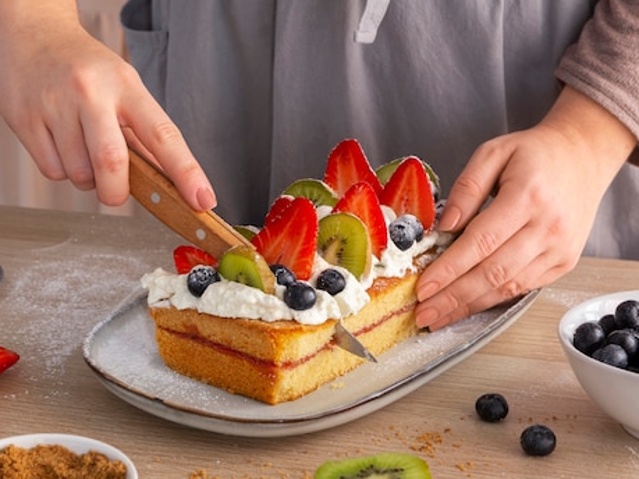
What depth does the camera see the knife at? Give it in cm.
Approximately 93.4 cm
Camera-to-white oval plate range? Give it in cm.
Approximately 88.3 cm
From where this photo was taken, how far away is the sliced kiwi near (344, 242)? Give it in cm.
Approximately 96.0 cm
How far from the camera would you say the surface at (184, 70) is? Give it in cm.
Approximately 116.6 cm
Is the cake slice nearer than 50 cm to the camera or not?
No
In terms of distance to the camera, which is greater: the surface at (213, 25) or the surface at (352, 226)?
The surface at (213, 25)
